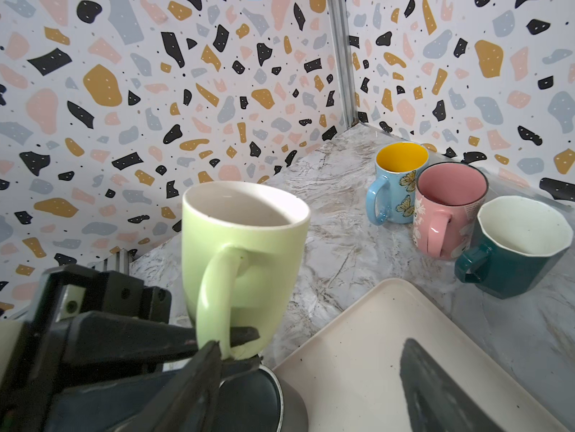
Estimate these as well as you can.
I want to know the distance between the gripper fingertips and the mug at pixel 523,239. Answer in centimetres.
33.0
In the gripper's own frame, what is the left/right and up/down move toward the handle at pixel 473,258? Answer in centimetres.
18.7 right / 7.9 down
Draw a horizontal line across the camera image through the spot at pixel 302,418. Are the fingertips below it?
no
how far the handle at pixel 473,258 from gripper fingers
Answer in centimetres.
25.8
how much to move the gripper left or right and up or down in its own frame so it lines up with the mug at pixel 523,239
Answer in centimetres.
26.3 right / 7.1 down
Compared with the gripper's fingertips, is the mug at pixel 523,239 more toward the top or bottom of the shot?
top
